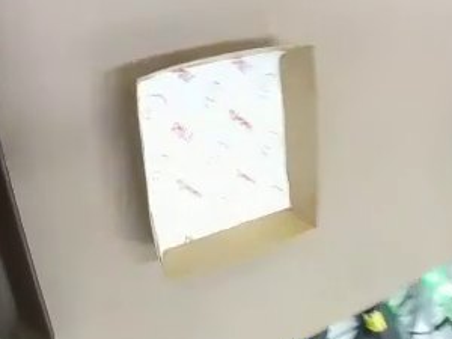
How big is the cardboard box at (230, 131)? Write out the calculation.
Actual size ≈ 14.7 cm
Edge pixels: (222, 56), (246, 258)
Size in the image = sqrt((246 - 222)^2 + (258 - 56)^2) = 203 px
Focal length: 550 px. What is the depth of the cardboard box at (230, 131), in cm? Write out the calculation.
Distance = focal length * actual size / size in the image = 550 * 14.7 / 203 = 39.8 cm
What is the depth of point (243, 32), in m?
0.358
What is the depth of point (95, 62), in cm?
32.7
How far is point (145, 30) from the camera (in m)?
0.332
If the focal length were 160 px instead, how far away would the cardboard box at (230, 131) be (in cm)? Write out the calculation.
Distance = focal length * actual size / size in the image = 160 * 14.7 / 203 = 11.6 cm
